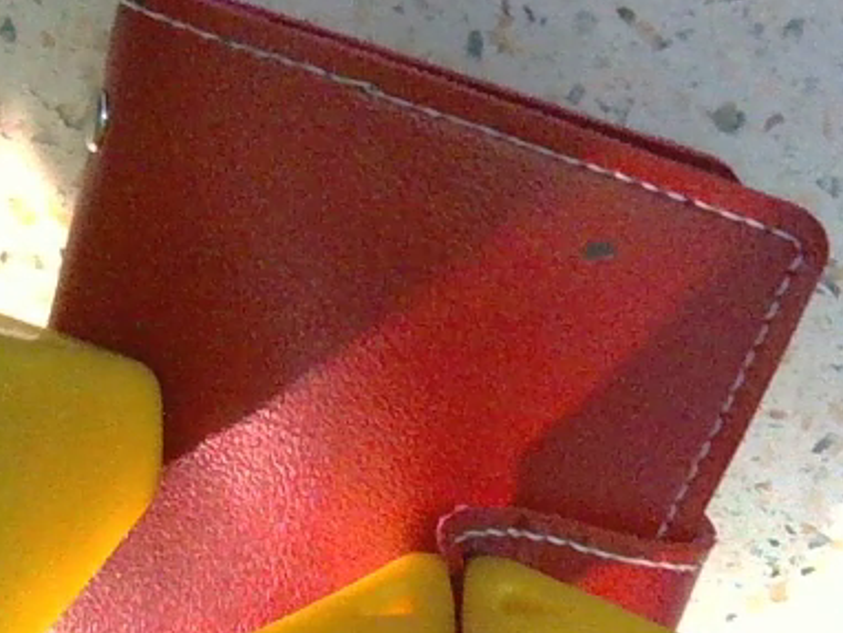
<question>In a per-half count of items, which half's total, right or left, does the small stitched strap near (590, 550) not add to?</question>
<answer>Left</answer>
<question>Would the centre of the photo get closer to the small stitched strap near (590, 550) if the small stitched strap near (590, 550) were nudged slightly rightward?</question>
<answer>No</answer>
